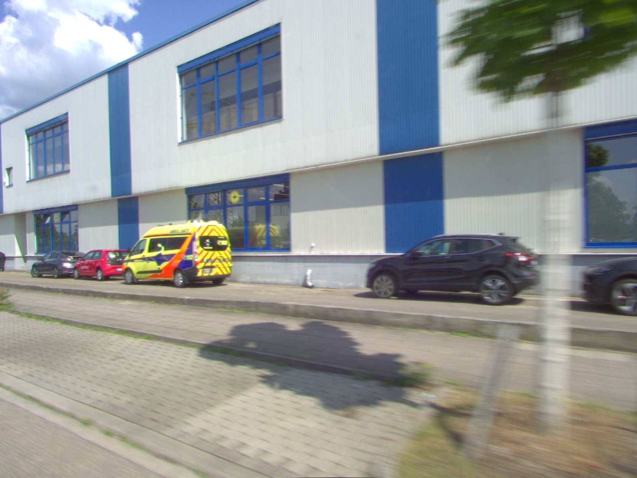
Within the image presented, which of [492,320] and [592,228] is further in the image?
[592,228]

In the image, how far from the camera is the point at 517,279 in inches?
330

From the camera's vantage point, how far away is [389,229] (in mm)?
12523

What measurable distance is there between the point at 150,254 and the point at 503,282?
42.6 feet

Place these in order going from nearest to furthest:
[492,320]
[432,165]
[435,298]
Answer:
[492,320] → [435,298] → [432,165]

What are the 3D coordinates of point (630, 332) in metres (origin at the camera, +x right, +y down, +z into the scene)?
(4.75, 1.36, 5.74)

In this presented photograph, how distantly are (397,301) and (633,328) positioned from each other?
4.77 metres

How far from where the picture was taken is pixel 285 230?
15.1 m

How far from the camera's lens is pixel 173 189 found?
18483mm

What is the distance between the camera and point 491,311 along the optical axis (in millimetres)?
7919

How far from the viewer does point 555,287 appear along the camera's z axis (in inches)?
98.6

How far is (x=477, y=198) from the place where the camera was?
1096cm

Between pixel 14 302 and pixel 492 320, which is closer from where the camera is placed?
pixel 492 320

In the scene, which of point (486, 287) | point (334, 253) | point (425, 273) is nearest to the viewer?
point (486, 287)

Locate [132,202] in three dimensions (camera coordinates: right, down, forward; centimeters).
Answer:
(-979, -182, 2110)

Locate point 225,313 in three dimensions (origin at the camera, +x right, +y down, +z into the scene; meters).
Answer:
(-1.84, 1.42, 7.79)

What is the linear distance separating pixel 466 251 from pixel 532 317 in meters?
3.32

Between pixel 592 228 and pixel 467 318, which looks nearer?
pixel 467 318

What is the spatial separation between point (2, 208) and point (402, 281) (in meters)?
33.4

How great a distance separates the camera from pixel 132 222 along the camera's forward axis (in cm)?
2111

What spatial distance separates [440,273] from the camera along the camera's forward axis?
924cm

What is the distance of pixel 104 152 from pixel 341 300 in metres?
18.1

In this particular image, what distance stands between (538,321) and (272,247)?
10.5m
